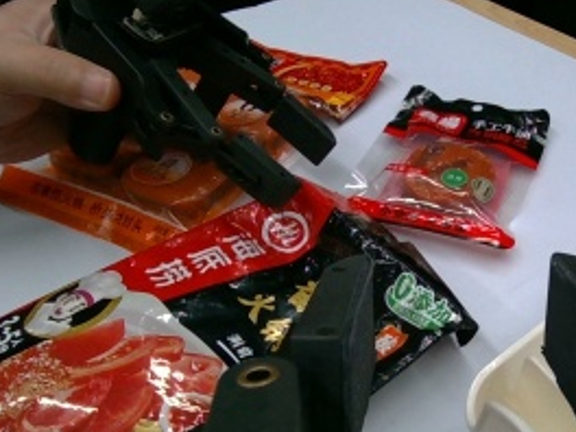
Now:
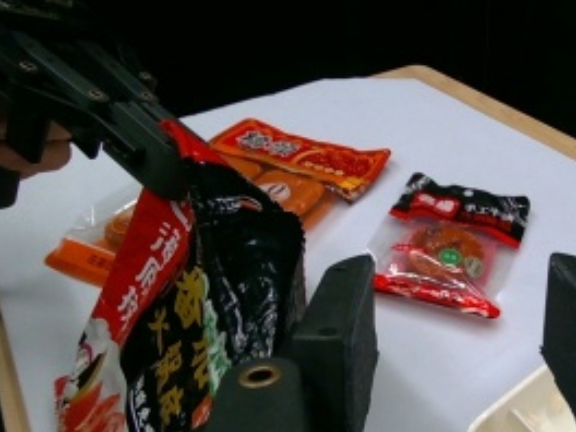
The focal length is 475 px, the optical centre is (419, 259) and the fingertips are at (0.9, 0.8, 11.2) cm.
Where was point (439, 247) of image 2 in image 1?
[442, 167]
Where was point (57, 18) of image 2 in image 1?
out of view
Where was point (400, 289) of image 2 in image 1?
[395, 216]
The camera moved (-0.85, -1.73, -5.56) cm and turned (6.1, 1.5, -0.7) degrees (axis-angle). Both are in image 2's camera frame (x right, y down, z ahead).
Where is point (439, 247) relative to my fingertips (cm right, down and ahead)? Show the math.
Same point in image 1: (442, 167)
Lens distortion: small
Corrected for the turn = (442, 167) rotated by (-6.1, -1.5, 0.7) degrees = (430, 219)
Shift in y = 219 - 247 = -28 px
Pixels from centre = 219 - 259 = -40 px
Depth = (focal length × move down - pixels from centre × move ahead) / shift = (475 × (-1.73) - (-40) × (-5.56)) / (-28) = (-821.75 - 222.4) / (-28) = -1044.15 / (-28) = 37.3 cm
Right of the camera = (x - centre x) × depth / focal length = (439 - 419) × 37.3 / 475 = 1.6 cm
Down from the camera = (y - centre y) × depth / focal length = (247 - 259) × 37.3 / 475 = -0.9 cm
From the fingertips = (right, down, depth) - fingertips = (1.6, -0.9, 37.3) - (0.9, 0.8, 11.2) = (0.7, -1.7, 26.1) cm
Is that point where the fingertips would close? no
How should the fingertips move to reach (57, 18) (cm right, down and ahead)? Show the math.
Same point in image 1: out of view, so can't triangulate
Estimated depth ≈ 20.6 cm
Right of the camera ≈ -15.8 cm
Down from the camera ≈ -10.6 cm
From the fingertips = (right, down, depth) - fingertips = (-15.8, -10.6, 20.6) - (0.9, 0.8, 11.2) = (-16.7, -11.4, 9.4) cm
Is that point where the fingertips would close? no
